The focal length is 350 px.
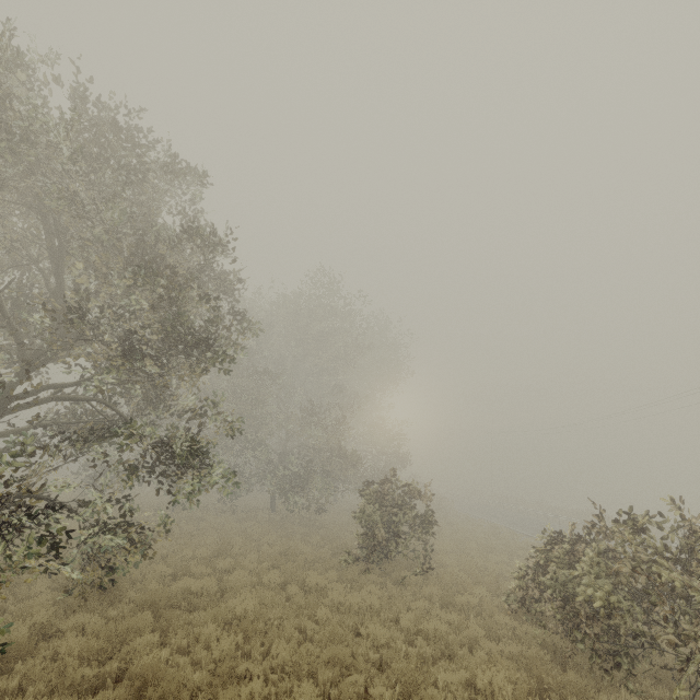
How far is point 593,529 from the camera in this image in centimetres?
834

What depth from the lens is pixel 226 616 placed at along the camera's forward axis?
794 centimetres

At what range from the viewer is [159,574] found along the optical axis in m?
10.5

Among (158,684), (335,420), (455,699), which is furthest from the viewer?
(335,420)

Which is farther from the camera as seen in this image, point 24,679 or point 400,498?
point 400,498

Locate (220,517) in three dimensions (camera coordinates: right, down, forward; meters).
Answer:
(-7.14, 9.25, 19.28)

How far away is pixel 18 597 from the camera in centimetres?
827

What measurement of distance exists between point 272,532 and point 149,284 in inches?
566

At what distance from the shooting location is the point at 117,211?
22.6 feet

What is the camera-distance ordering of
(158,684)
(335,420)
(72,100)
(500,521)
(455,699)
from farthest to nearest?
(500,521)
(335,420)
(72,100)
(455,699)
(158,684)

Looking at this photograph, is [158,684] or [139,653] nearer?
[158,684]

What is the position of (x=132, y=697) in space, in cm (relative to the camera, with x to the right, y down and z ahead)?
(-338, 540, 544)

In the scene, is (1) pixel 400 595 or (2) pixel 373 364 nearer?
(1) pixel 400 595

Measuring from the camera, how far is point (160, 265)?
865 centimetres

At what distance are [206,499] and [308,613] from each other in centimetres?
1998

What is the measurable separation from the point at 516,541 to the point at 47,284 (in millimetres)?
23992

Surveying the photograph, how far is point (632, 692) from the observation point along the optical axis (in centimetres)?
689

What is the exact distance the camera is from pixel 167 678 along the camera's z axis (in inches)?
206

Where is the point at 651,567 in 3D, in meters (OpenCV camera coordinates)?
(5.97, 4.30, 6.93)

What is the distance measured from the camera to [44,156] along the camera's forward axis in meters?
6.93

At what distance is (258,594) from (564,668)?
290 inches

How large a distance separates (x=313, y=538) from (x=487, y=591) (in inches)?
309
